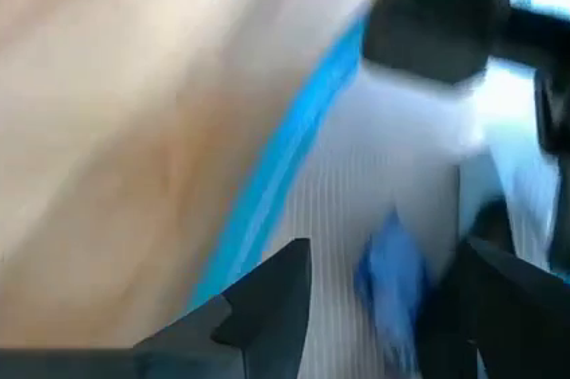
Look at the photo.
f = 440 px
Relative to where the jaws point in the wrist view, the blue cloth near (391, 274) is 3.4 cm down.
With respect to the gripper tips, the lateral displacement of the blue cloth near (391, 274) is 0.5 cm to the right.
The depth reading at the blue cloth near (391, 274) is 16.3 cm.
